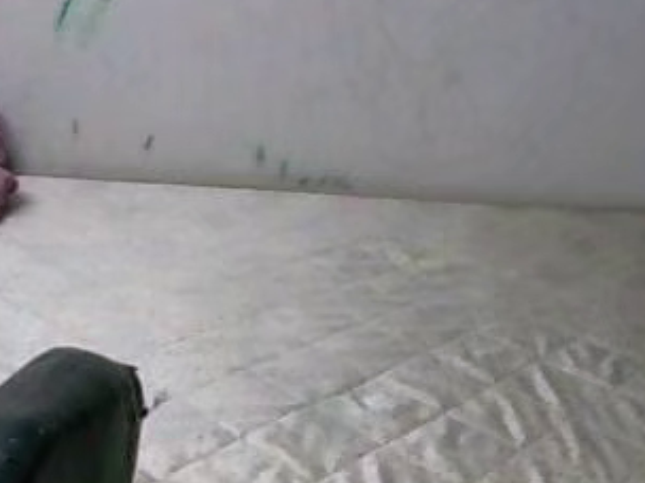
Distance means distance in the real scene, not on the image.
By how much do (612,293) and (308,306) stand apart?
16.71 inches

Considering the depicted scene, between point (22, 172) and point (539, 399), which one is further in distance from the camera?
point (22, 172)

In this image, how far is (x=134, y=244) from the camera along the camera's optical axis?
3.990 ft

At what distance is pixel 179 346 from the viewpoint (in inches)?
38.21

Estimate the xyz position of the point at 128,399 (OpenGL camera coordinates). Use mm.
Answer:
(-21, -17, -94)

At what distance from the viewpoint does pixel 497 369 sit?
964 mm

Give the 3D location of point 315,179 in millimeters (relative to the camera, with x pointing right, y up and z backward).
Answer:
(-11, 103, -1481)

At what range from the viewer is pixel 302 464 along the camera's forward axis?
0.783 meters

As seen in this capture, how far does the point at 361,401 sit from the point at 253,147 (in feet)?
2.217

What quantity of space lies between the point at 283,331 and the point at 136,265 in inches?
10.02

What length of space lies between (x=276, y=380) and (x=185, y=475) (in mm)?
183

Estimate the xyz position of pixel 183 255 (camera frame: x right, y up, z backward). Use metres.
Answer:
(-0.189, -0.021, -1.197)

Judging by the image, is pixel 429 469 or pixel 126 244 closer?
pixel 429 469

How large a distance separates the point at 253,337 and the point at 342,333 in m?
0.106

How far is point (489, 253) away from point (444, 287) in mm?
151

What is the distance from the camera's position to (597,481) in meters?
0.785

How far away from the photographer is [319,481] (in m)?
0.761

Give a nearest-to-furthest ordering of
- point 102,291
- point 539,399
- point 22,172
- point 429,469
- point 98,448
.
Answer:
1. point 98,448
2. point 429,469
3. point 539,399
4. point 102,291
5. point 22,172

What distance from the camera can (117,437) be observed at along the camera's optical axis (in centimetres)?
9.1

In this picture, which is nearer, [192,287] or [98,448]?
[98,448]

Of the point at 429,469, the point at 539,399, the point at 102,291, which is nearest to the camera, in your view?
the point at 429,469

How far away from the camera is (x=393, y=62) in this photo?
55.69 inches

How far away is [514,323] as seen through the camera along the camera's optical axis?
107.3 centimetres
